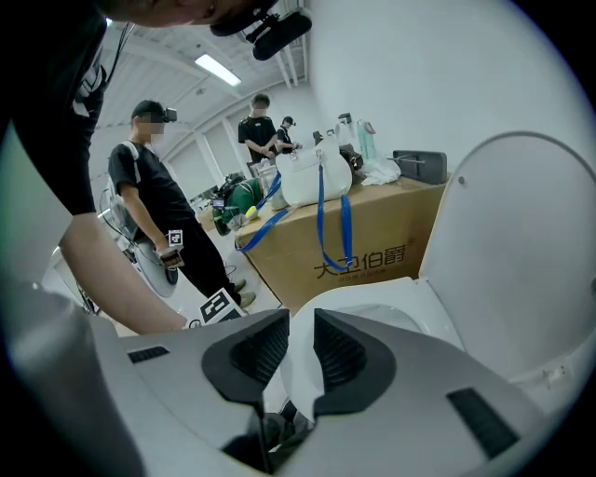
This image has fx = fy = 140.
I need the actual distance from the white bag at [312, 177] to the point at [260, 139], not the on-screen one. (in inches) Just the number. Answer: 71.9
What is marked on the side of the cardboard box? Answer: Large dark Chinese characters are printed on it.
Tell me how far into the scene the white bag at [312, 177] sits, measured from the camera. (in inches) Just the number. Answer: 17.5
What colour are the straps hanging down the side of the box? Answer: Blue
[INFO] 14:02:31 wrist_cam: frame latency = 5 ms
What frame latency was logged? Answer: The logged frame latency was 5 ms.
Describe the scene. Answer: A gripper is held over an open white toilet in a bright indoor space with white walls. Next to it is a large cardboard box with a bag and other items on top. Several people in dark clothes are around, some wearing gear on their heads.
